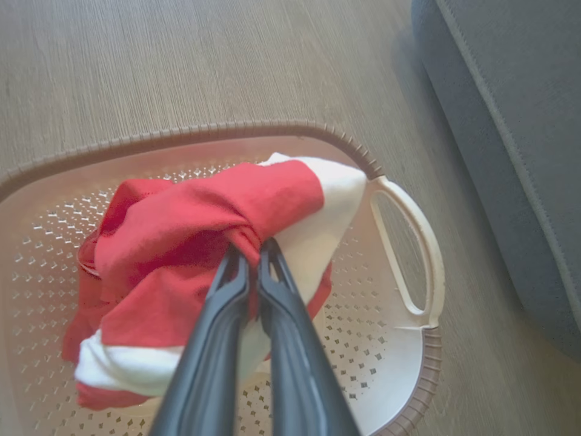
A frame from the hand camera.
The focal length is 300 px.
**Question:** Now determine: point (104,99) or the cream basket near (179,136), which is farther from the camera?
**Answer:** point (104,99)

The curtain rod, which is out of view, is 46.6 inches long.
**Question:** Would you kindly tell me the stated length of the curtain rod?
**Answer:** 46.6 inches

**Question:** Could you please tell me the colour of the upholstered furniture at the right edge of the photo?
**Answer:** Dark bluish grey

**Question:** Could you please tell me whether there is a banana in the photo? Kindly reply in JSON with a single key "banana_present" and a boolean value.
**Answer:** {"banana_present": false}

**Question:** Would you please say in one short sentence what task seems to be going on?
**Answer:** The gripper seems to be putting fabric into a laundry basket or taking it out.

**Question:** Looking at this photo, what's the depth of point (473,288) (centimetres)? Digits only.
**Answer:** 43.7

